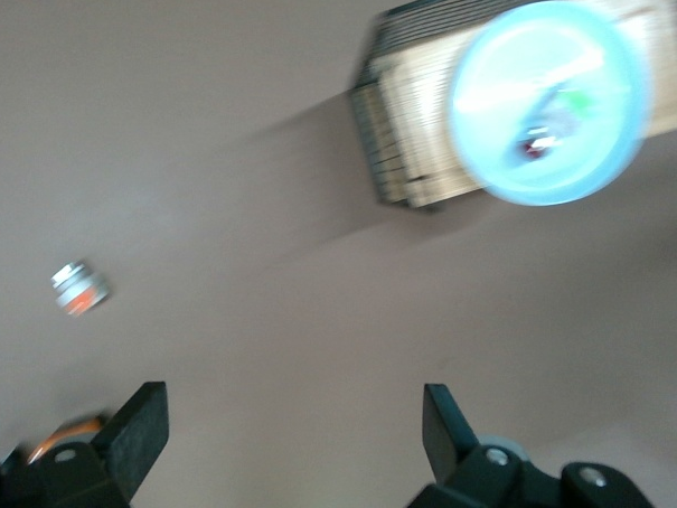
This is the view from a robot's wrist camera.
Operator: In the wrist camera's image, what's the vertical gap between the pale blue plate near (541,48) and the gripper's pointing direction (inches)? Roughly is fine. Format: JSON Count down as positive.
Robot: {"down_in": -9}
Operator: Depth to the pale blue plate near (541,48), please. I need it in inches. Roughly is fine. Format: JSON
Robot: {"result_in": 16}
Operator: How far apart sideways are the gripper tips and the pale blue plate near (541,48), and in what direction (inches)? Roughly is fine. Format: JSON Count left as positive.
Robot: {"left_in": -9}
